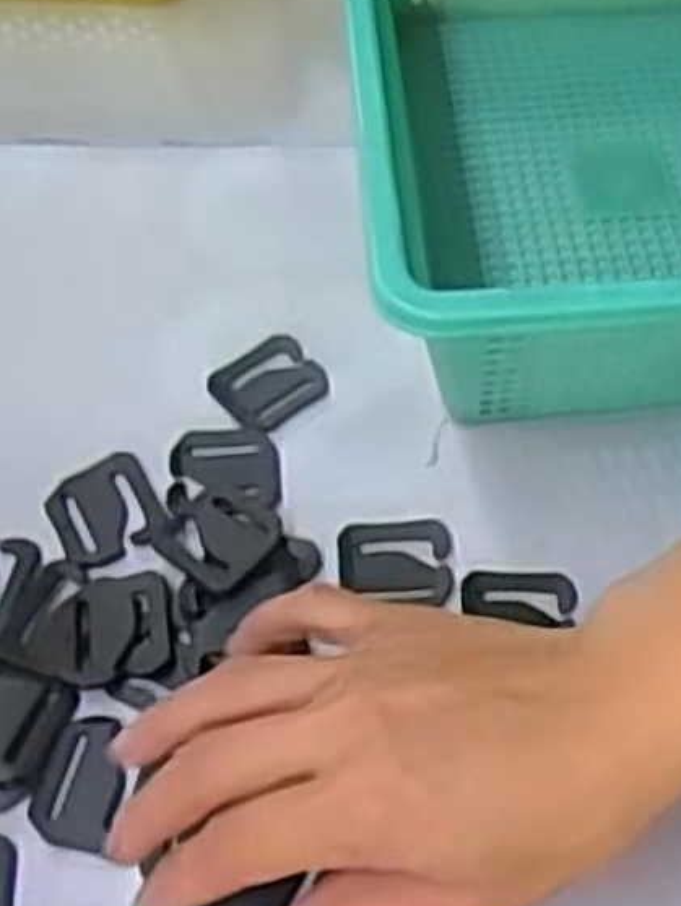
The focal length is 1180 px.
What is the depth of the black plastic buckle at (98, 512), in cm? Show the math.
Opposite edges: (57, 539), (154, 489)
Actual size ≈ 3.9 cm
Size in the image = sqrt((154 - 57)^2 + (539 - 489)^2) = 109 px
Depth = focal length * actual size / size in the image = 1180 * 3.9 / 109 = 42.2 cm
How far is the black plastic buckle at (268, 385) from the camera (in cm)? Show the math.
Opposite edges: (229, 417), (313, 359)
Actual size ≈ 4.0 cm
Size in the image = sqrt((313 - 229)^2 + (417 - 359)^2) = 102 px
Depth = focal length * actual size / size in the image = 1180 * 4.0 / 102 = 46.3 cm
